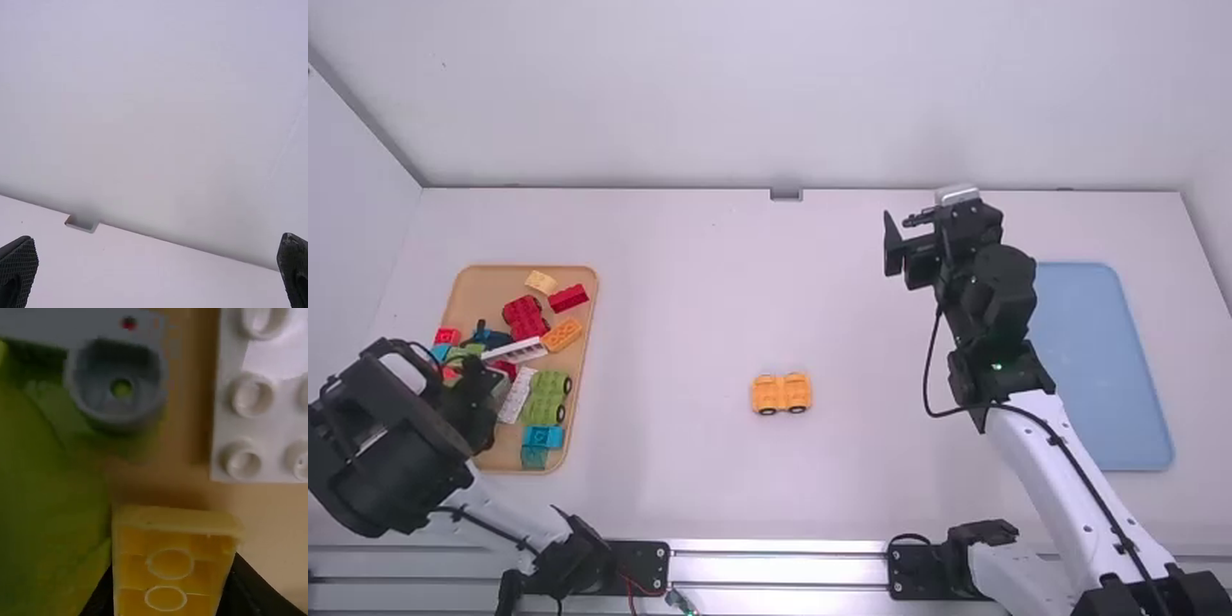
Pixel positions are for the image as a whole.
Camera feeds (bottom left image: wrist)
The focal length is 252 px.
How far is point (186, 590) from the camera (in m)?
0.072
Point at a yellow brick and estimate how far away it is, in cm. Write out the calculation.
Position in the image: (170, 564)
Opposite edges: (113, 559), (233, 559)
Span in the image = 233 − 113 = 120 px
Physical span ≈ 3.4 cm
Depth = focal length × physical span ÷ span in the image = 252 × 3.4 ÷ 120 = 7.1 cm
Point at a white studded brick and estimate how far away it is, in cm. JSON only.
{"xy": [281, 404], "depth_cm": 5.8}
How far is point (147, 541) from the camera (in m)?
0.064
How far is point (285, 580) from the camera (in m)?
0.102
